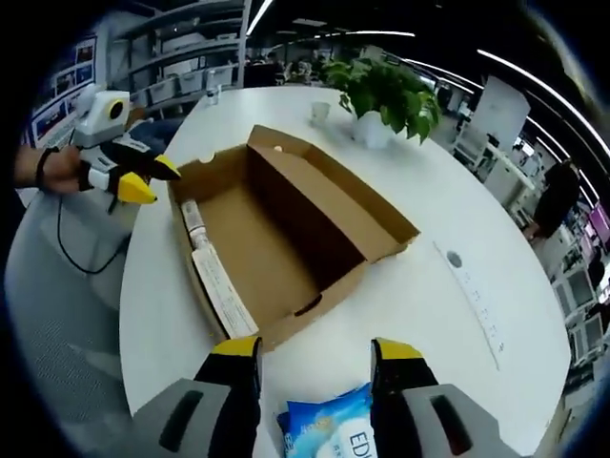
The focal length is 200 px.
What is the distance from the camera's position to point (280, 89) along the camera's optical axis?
112.6cm

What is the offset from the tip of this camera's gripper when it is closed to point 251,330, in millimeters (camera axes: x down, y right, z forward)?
(20, -66, 31)

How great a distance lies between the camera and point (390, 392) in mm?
56

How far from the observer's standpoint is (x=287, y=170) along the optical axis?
0.966 feet

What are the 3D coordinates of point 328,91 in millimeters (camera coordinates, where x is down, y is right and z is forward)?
(-1208, 112, 1251)

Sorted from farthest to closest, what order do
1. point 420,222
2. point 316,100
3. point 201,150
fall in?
point 316,100 → point 201,150 → point 420,222

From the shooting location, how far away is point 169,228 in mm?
289

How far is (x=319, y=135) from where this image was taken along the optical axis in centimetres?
57.4

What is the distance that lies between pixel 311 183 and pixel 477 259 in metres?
0.404

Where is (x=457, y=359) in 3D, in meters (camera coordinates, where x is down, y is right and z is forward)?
(0.177, 0.222, 0.214)

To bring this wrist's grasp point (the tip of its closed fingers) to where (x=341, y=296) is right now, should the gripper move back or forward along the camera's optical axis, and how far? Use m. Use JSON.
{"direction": "forward", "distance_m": 0.100}

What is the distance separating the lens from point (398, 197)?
424mm

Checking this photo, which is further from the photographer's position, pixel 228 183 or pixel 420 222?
pixel 420 222

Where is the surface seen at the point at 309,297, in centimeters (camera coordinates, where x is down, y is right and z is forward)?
(6.8, -0.6, 25.2)

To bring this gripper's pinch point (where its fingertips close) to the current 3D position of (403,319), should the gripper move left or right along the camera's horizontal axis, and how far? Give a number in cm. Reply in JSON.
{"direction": "right", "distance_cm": 11.6}

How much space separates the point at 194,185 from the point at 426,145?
0.937 metres

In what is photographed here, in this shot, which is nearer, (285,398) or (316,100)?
(285,398)

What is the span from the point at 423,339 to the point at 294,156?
413 mm

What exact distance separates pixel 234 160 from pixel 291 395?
1.206 ft

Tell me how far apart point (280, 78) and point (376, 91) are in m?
5.269

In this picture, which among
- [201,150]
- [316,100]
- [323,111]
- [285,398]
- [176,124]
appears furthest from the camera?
[176,124]

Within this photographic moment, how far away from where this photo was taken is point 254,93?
0.987 m

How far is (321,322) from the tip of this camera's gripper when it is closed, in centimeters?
11.9

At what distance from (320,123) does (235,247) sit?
57.6cm

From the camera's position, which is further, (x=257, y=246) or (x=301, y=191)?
(x=257, y=246)

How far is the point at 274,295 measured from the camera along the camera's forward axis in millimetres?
247

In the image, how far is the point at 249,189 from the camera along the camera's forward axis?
0.365m
